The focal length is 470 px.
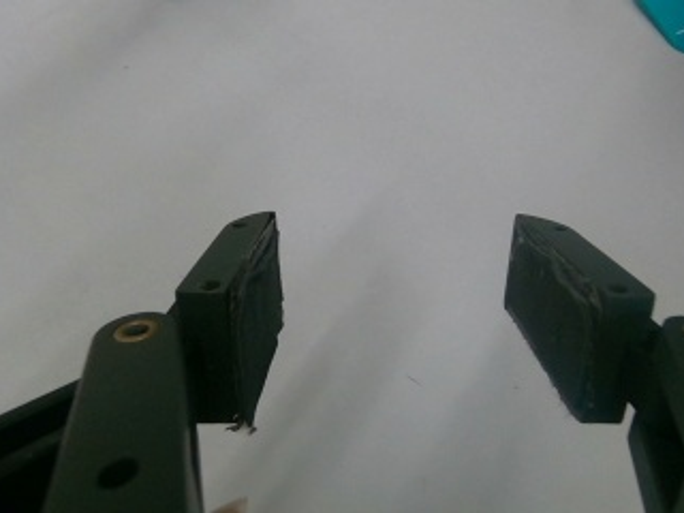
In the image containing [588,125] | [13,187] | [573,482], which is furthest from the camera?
[588,125]

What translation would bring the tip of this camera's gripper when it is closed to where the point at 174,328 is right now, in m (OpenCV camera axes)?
(-0.037, 0.016, -0.031)

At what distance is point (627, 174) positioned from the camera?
18.9 centimetres

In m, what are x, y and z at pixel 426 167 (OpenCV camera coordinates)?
(0.034, -0.036, 0.186)

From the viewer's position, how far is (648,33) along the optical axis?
21.8cm

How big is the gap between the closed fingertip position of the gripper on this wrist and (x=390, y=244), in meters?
0.07

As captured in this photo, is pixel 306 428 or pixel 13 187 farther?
pixel 13 187

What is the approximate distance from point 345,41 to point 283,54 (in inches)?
1.12

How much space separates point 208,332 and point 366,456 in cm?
9.2

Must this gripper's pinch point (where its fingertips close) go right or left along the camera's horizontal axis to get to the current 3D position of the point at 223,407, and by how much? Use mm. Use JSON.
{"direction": "left", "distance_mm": 30}

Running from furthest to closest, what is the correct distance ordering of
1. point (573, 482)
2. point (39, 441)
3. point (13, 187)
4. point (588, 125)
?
point (588, 125) > point (13, 187) > point (573, 482) > point (39, 441)

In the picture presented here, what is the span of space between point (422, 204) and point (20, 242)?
146mm

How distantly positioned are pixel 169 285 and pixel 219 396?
0.312ft

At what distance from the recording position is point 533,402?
154mm

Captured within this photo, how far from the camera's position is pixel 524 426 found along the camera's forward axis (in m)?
0.15

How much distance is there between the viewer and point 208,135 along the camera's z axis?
0.615 ft

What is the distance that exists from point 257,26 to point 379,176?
0.09 m

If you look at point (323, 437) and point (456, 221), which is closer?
point (323, 437)

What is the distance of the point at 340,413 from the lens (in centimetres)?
15.1

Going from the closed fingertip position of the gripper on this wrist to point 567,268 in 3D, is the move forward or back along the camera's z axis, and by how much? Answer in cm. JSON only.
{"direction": "back", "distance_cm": 2.3}

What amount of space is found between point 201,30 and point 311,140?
0.07 metres

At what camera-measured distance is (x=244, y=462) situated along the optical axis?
145 mm

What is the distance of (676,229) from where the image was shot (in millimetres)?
180

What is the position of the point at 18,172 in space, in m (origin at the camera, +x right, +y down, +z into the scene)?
(-0.121, -0.032, 0.179)

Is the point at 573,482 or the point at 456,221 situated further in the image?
the point at 456,221

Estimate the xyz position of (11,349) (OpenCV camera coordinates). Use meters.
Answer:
(-0.107, 0.030, 0.155)

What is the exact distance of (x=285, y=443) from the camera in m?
0.15
